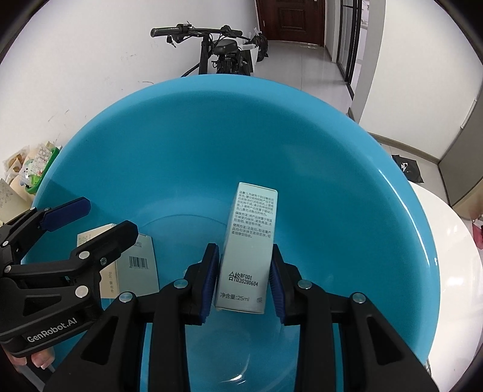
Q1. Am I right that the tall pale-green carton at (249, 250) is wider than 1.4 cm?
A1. Yes.

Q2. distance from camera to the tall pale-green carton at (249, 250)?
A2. 102 mm.

